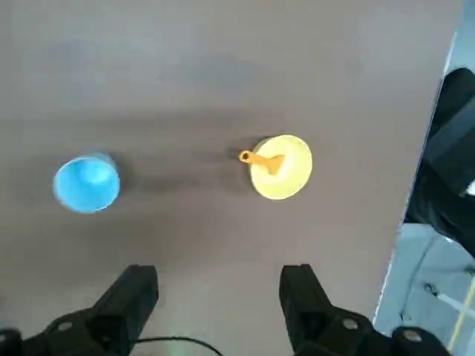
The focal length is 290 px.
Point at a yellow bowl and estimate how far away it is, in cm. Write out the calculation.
Position in the image: (279, 187)
Endpoints: (280, 136), (280, 199)
Apparent size = 199 - 136 = 63 px
Real size ≈ 11.5 cm
Distance = focal length * real size / apparent size = 290 * 11.5 / 63 = 52.9 cm
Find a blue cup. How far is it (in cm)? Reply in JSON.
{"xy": [86, 183], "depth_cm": 44.2}
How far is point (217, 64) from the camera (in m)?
0.458
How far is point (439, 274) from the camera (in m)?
2.146
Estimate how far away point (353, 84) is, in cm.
54.9
